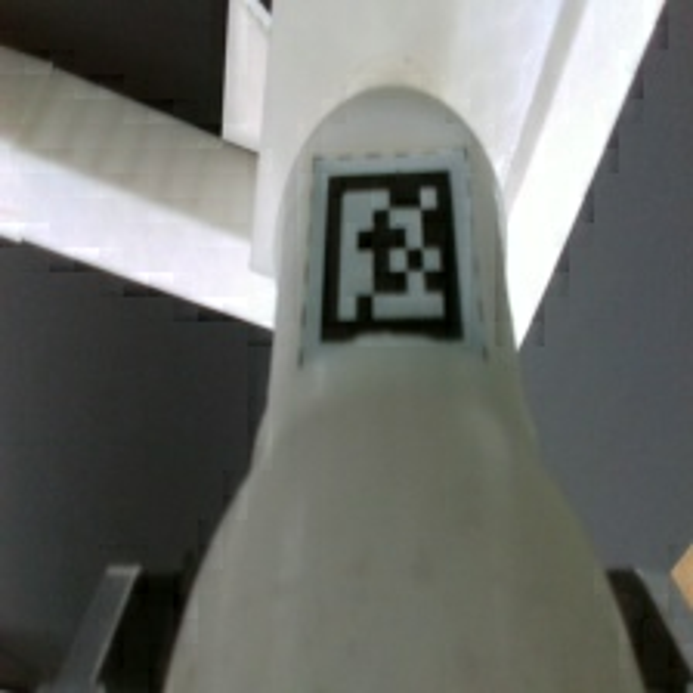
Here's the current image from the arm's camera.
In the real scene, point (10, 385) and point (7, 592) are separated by eleven centimetres, point to point.
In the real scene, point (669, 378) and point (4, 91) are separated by twenty-eight centimetres, point to point.
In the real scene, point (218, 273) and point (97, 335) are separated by nine centimetres, point to point.
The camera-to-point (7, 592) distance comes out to twenty-nine centimetres.
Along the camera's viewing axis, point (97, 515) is twenty-seven centimetres out.
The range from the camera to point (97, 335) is twenty-two centimetres.
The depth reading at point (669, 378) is twenty-three centimetres.
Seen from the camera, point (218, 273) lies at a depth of sixteen centimetres.
